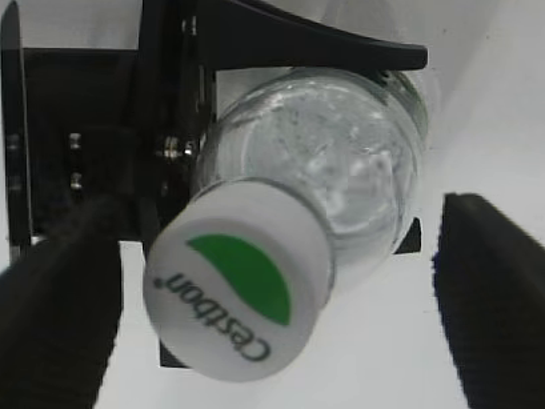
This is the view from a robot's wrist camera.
* **the cap @ (237, 279) sideways distance from gripper:** left: 7 millimetres
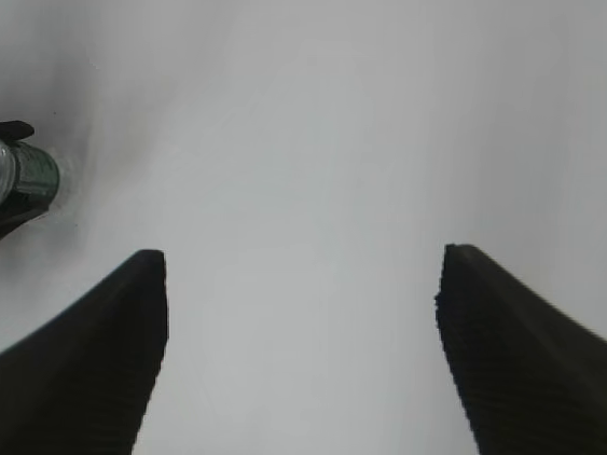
* **the bottle @ (11, 176) sideways distance from gripper:** left: 187 millimetres
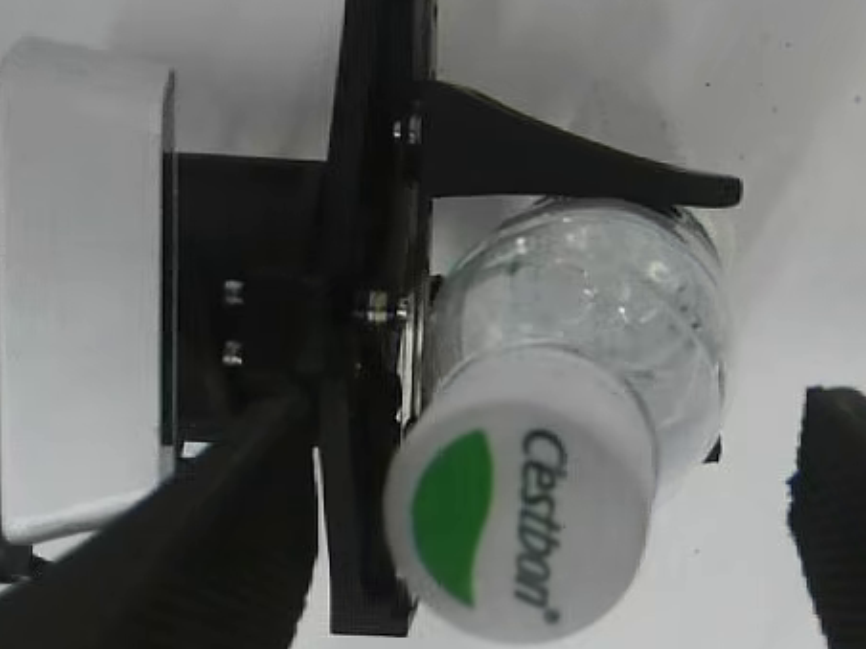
* **the cap @ (543, 579) sideways distance from gripper:** left: 2 millimetres
